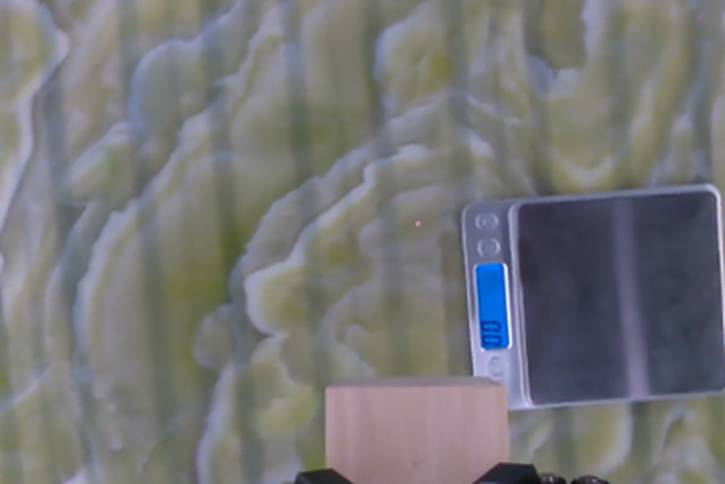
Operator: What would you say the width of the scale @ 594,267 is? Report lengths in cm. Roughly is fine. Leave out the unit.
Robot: 13
